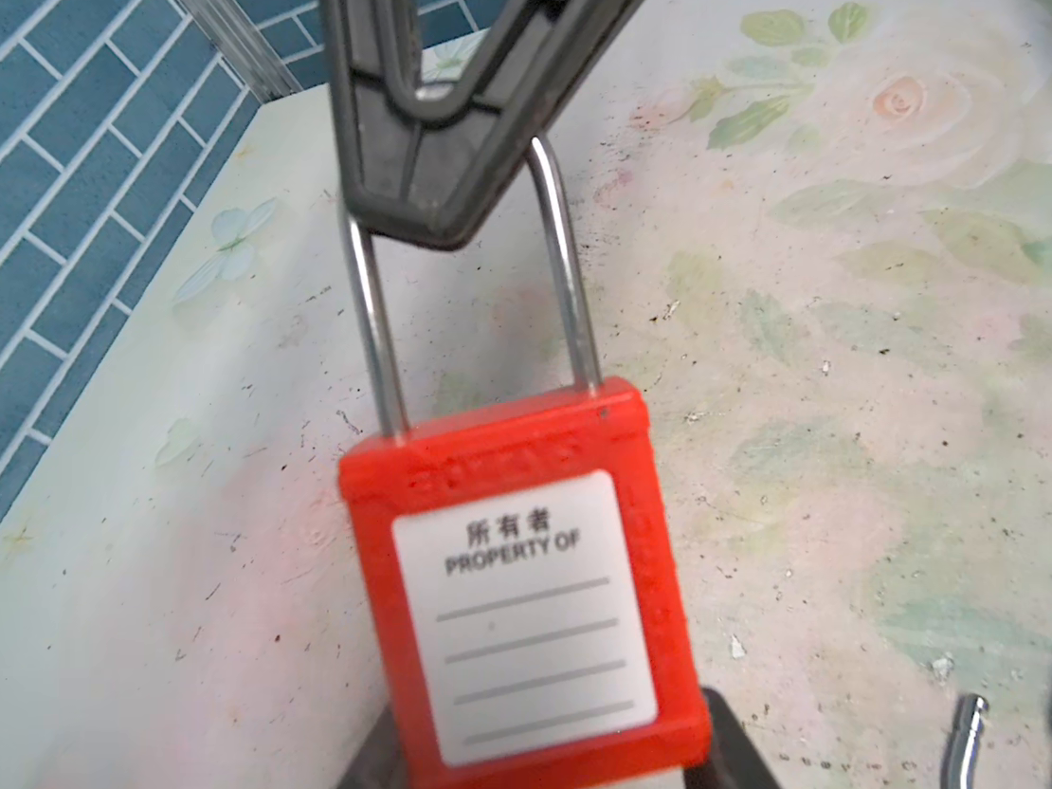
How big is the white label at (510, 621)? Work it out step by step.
Real span ≈ 2.7 cm
Endpoints: (417, 642), (635, 595)
Span in the image = √((635 - 417)² + (642 - 595)²) = 223 px
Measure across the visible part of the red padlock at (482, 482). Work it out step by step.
Real span ≈ 3.7 cm
Endpoints: (350, 514), (649, 444)
Span in the image = √((649 - 350)² + (514 - 444)²) = 307 px
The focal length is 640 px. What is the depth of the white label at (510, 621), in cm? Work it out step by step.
Depth = focal length × real span / span in the image = 640 × 2.7 / 223 = 7.7 cm
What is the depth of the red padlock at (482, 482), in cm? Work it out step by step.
Depth = focal length × real span / span in the image = 640 × 3.7 / 307 = 7.7 cm
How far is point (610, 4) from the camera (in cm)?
7.8
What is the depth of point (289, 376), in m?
0.42
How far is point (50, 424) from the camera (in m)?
0.53
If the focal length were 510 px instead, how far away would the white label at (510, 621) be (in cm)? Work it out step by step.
Depth = focal length × real span / span in the image = 510 × 2.7 / 223 = 6.2 cm
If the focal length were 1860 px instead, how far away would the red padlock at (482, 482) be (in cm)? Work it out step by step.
Depth = focal length × real span / span in the image = 1860 × 3.7 / 307 = 22.4 cm
